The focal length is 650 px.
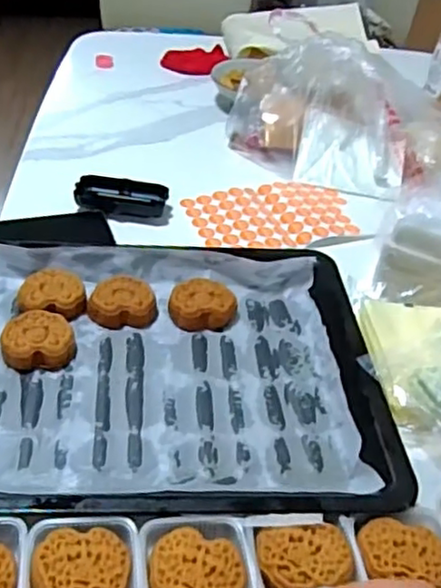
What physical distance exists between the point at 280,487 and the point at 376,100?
545mm

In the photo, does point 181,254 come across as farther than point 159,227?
No

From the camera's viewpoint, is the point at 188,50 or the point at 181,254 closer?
the point at 181,254

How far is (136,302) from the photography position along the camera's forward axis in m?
0.62

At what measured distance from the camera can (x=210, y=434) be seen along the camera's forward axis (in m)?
0.55

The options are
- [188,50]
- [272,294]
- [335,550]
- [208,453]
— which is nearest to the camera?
[335,550]

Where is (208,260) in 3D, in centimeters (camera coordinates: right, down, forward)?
(-1.3, -3.4, 67.3)

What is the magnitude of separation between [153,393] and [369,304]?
241 mm

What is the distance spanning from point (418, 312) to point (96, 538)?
1.281ft

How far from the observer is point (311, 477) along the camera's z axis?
523 millimetres

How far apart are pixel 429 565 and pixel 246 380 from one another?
212 millimetres

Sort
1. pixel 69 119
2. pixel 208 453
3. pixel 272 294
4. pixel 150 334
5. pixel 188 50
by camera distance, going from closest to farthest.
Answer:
1. pixel 208 453
2. pixel 150 334
3. pixel 272 294
4. pixel 69 119
5. pixel 188 50

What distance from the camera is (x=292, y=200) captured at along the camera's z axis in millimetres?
817

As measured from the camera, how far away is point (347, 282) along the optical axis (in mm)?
670

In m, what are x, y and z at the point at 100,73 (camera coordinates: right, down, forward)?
(-0.200, -0.368, 1.061)

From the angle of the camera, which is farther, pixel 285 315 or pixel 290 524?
pixel 285 315

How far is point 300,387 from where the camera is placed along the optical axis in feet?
1.95

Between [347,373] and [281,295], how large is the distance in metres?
0.14

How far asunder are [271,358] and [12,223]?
335 millimetres

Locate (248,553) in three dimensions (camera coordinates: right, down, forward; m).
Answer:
(0.019, 0.177, 0.446)

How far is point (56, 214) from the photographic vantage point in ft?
2.45

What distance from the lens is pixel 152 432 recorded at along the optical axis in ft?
1.76

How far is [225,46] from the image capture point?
1.16 meters
